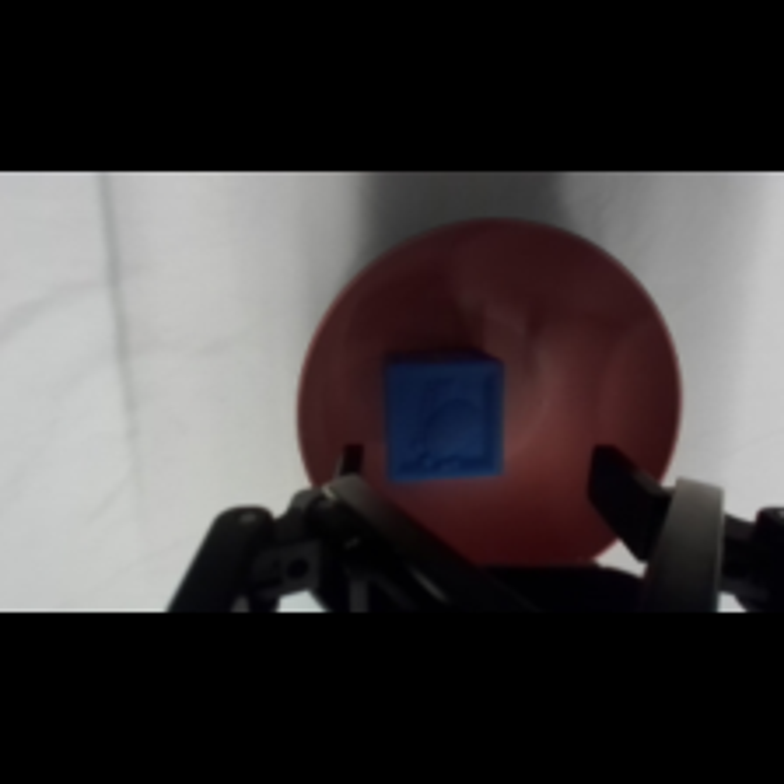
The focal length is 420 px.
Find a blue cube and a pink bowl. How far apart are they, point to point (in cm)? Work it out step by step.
Blue cube: pixel (442, 418), depth ~ 20.8 cm
Pink bowl: pixel (526, 351), depth ~ 24.8 cm
Offset in the image plane ~ 6.5 cm
Depth offset = 24.8 - 20.8 = 4.0 cm
Straight-line distance = sqrt(offset in the image plane**2 + depth offset**2) = sqrt(6.5**2 + 4.0**2) = 7.6 cm
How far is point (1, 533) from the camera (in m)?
0.264
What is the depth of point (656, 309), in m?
0.193
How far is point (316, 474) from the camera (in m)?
0.202
